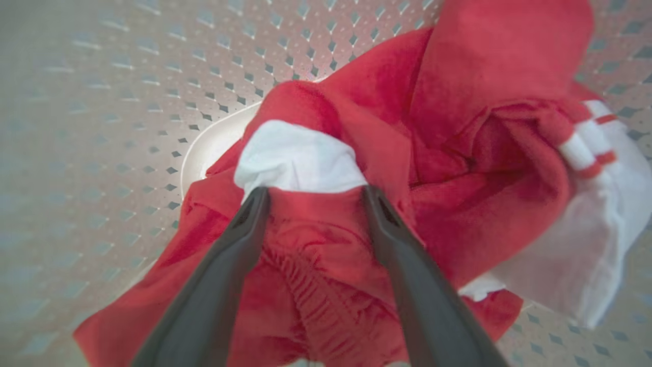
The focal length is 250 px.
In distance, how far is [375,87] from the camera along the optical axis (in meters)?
0.125

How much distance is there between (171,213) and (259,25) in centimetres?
12.0

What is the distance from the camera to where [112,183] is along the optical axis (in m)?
0.115

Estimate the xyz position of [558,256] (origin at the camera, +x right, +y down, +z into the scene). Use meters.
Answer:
(0.079, 0.027, 0.081)

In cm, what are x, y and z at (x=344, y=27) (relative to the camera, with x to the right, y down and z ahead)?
(0.9, -7.1, 11.6)

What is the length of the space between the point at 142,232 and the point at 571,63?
204mm

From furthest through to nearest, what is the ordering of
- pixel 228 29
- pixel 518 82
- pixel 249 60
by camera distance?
pixel 249 60 → pixel 228 29 → pixel 518 82

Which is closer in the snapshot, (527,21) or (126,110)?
(527,21)

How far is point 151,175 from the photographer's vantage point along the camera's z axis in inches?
5.35

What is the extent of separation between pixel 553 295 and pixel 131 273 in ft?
0.594

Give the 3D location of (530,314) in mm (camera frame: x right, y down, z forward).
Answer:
(131, 89, 152)

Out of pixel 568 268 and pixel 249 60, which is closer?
pixel 568 268

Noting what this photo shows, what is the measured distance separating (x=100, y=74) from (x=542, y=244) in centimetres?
17.0

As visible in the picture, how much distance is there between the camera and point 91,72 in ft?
0.270

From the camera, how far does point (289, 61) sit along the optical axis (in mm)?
130

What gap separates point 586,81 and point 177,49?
7.65 inches

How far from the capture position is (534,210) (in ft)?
0.259

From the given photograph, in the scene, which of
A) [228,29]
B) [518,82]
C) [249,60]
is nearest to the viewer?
[518,82]

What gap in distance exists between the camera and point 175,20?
0.082m

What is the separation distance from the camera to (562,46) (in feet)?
0.270

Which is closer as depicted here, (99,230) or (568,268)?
(568,268)

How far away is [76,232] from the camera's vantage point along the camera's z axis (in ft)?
0.327

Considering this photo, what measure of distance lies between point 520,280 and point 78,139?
185 mm
